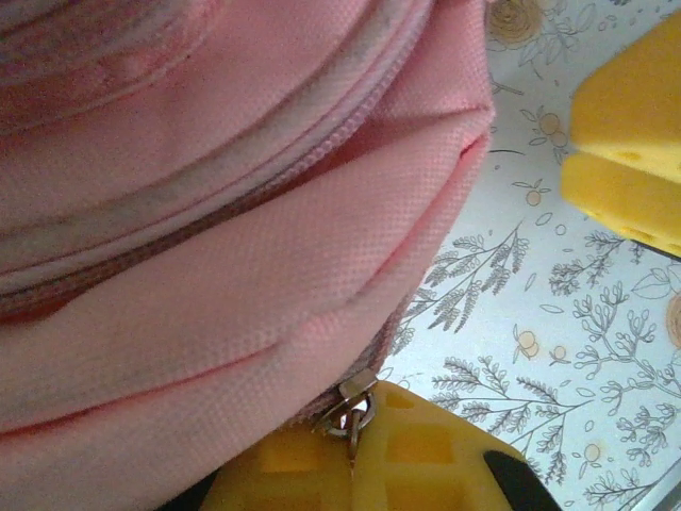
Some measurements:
[request] What is the depth value of pixel (183, 308)?
1) 7 centimetres 2) 5 centimetres
[reply] 1
[request] Answer this for the image: pixel (286, 284) closer to the camera than pixel (522, 38)?
1) Yes 2) No
[reply] 1
[request] Which of pixel (320, 348) and pixel (548, 62) is at the greater distance from the camera?
1) pixel (320, 348) 2) pixel (548, 62)
[reply] 2
[request] Find the depth of pixel (155, 350).
1) 6 centimetres 2) 3 centimetres
[reply] 1
[request] what is distance of pixel (260, 427) to the camera
1) 7 centimetres 2) 11 centimetres
[reply] 1
[request] Distance of pixel (260, 427) relative to pixel (183, 308)? Round it.
[reply] 2 centimetres
[request] Let me check the distance from pixel (522, 38) to pixel (286, 284).
1) 4 centimetres 2) 22 centimetres 3) 7 centimetres 4) 13 centimetres
[reply] 2
[request] Pixel (320, 348) is how far from pixel (155, 350)? Round it.
[reply] 3 centimetres
